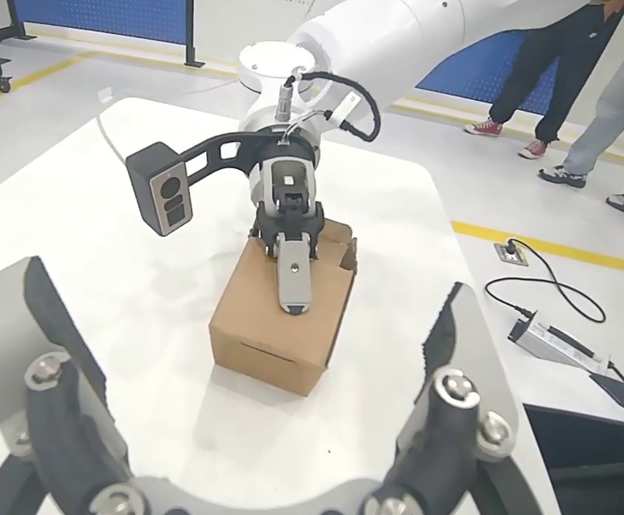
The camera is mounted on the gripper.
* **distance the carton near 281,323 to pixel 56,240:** 277 millimetres
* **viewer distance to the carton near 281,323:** 251 millimetres
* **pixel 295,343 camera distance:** 247 millimetres
